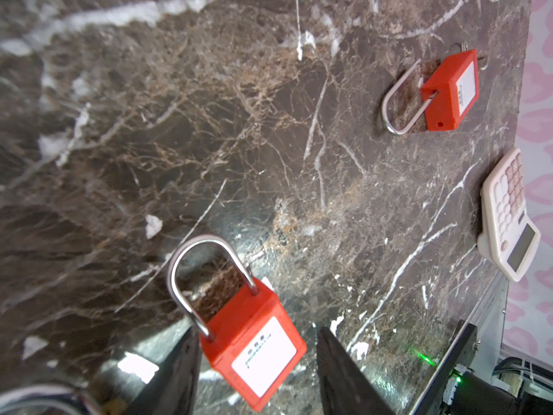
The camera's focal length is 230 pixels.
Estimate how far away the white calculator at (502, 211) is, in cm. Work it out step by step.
True size: about 14.8 cm
Edges: (492, 171), (519, 281)
Size in pixels = sqrt((519 - 492)^2 + (281 - 171)^2) = 113 px
Depth = focal length * true size / size in pixels = 230 * 14.8 / 113 = 30.1 cm
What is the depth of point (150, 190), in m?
0.090
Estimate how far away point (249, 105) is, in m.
0.107
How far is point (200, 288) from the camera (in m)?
0.108
